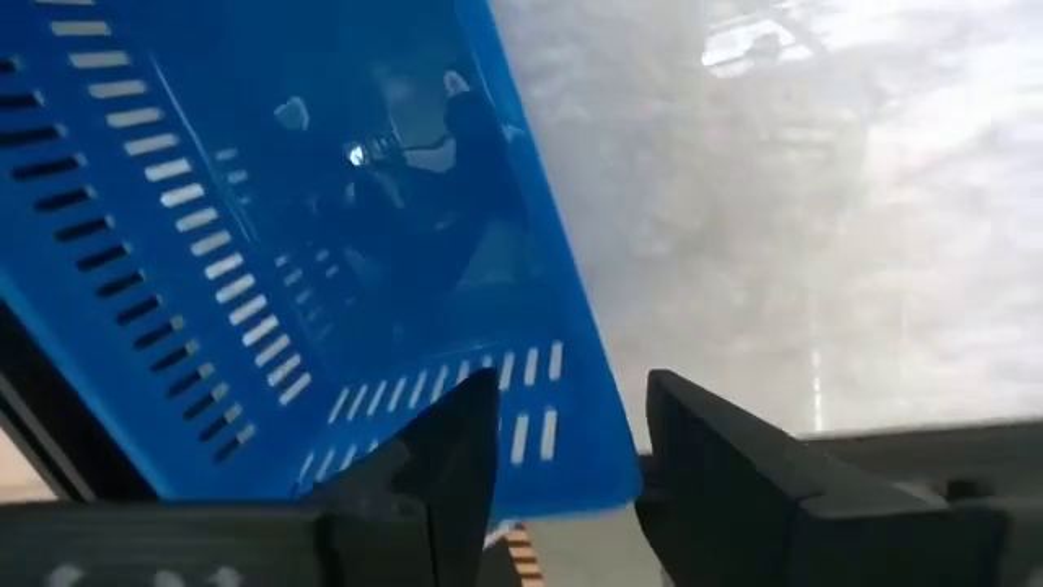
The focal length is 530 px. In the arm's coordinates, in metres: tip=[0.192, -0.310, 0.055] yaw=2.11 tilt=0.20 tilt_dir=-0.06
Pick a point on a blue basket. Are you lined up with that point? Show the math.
Blue basket: at (310, 245)
Spot straight below the gripper: (583, 259)
Offset right in the picture ≈ -0.097 m
Offset up in the picture ≈ -0.005 m (measured in the arm's xy plane; from this camera angle, the point appears above the landing spot)
Picture right, in the arm's axes = (cos(yaw), sin(yaw)) = (cos(2.11), sin(2.11)) = (-0.513, 0.858)
Picture up, in the arm's axes = (-sin(yaw), cos(yaw)) = (-0.858, -0.513)
Move = offset right × picture right + offset up × picture up = -0.097 × (-0.513, 0.858) + (-0.005) × (-0.858, -0.513) = (0.054, -0.081) m
New position = tip + move = (0.192, -0.310) + (0.054, -0.081) = (0.246, -0.391) m
Length of the move = √(0.054² + (-0.081)²) = 0.097 m
Lined up (within 0.02 m)? 0.097 ≥ 0.02, so no
